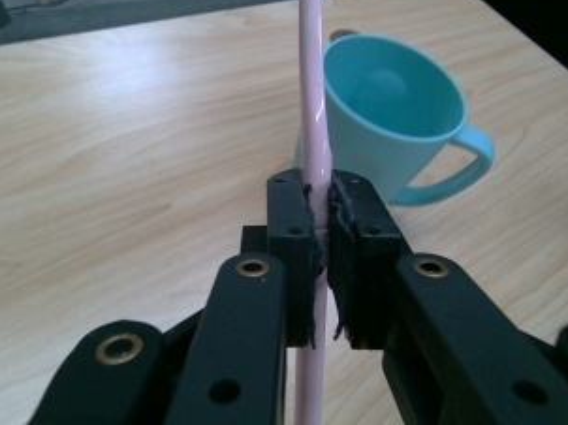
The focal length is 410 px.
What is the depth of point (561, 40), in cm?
113.4
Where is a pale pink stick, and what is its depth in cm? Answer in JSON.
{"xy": [316, 157], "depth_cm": 10.1}
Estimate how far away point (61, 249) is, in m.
0.238
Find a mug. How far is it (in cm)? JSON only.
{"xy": [395, 102], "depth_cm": 26.8}
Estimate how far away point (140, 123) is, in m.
0.303
